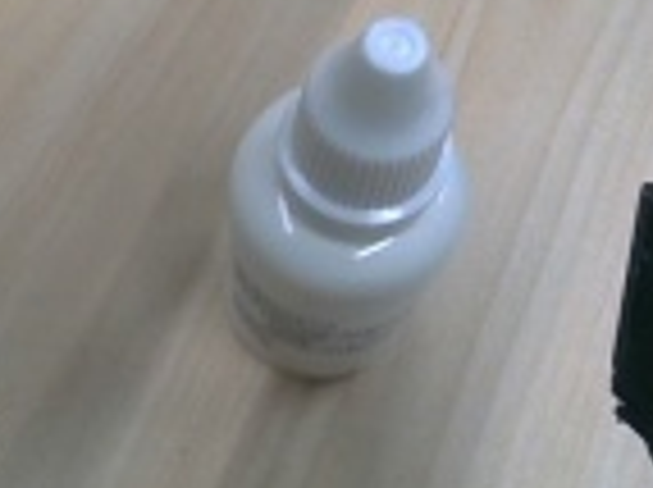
Please compute the straight-line distance between the surface at (582, 166) and the bottle at pixel (349, 202). [inches] Digits only.

3.6

How far does the camera sit from the surface at (582, 166) in inches? Digits only.

7.5

What depth does the camera see the bottle at pixel (349, 202) at in inches? Digits only.

4.5

Work out how far the surface at (148, 15) is from the camera's viewpoint. [inches] Digits only.

7.5

Need depth of the surface at (550, 143) from the camera. [inches] Digits only.

7.6

How much distance separates the camera from the surface at (563, 307) in inches? Digits only.

7.2

How far from the camera would you say the surface at (216, 134) is in inches? Digits only.

7.3

what is distance of the surface at (527, 385) to the camera
[inches] Digits only.

7.0

